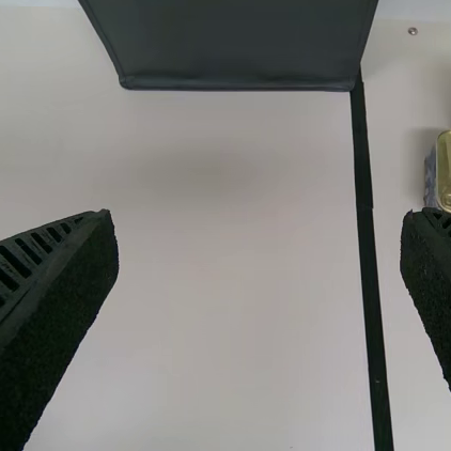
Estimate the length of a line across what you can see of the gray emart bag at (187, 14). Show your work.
Physical span ~ 29.1 cm
Edge pixels: (87, 14), (373, 14)
Apparent span = 373 - 87 = 286 px
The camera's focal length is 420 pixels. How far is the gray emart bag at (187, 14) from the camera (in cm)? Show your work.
Depth = focal length * physical span / apparent span = 420 * 29.1 / 286 = 42.7 cm
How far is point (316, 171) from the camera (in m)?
0.49
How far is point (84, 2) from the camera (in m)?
0.41
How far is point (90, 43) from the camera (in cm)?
55.4
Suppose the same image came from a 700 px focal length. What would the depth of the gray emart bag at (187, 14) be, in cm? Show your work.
Depth = focal length * physical span / apparent span = 700 * 29.1 / 286 = 71.2 cm
